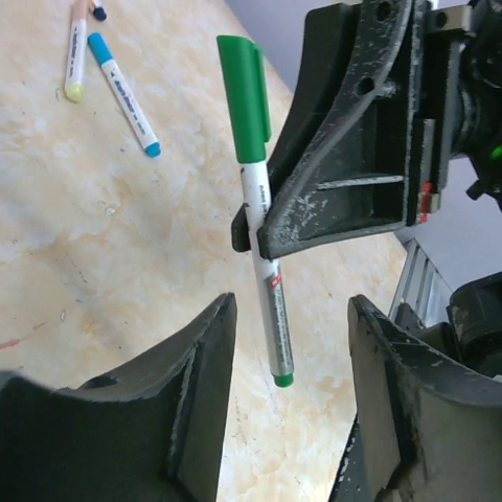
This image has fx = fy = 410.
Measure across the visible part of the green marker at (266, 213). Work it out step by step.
Actual span ≈ 13.3 cm
Edge pixels: (238, 37), (292, 373)
Apparent span = √((292 − 238)² + (373 − 37)²) = 340 px
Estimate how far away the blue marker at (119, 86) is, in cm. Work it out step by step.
Actual span ≈ 11.9 cm
Edge pixels: (91, 34), (156, 155)
Apparent span = √((156 − 91)² + (155 − 34)²) = 137 px
Depth = focal length × actual span ÷ apparent span = 410 × 11.9 ÷ 137 = 35.6 cm
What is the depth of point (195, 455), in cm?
9.5
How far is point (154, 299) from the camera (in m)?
0.276
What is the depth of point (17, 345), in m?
0.203
